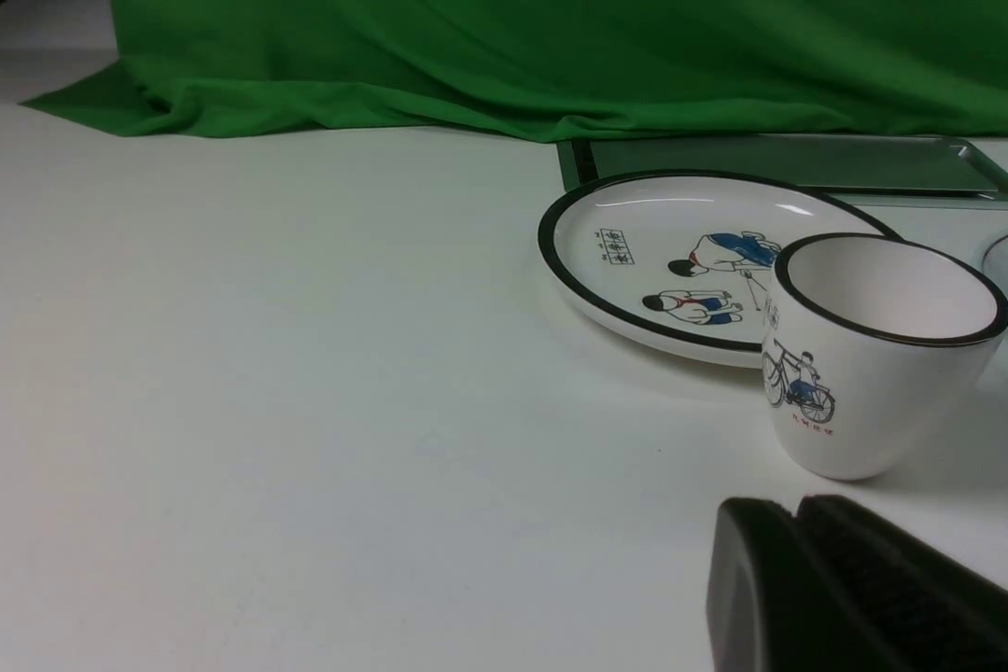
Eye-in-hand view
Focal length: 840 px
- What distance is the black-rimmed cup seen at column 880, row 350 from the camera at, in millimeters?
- Approximately 269 millimeters
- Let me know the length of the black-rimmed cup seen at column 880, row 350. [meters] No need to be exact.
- Approximately 0.09 meters
